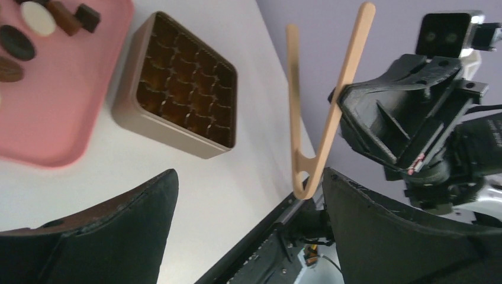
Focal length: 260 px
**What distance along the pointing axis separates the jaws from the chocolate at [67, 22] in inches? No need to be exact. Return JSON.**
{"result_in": 9}

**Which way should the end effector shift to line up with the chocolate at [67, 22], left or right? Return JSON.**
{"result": "left"}

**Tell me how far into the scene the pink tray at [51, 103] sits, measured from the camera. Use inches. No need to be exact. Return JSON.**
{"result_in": 11}

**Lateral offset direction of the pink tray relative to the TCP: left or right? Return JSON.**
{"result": "left"}

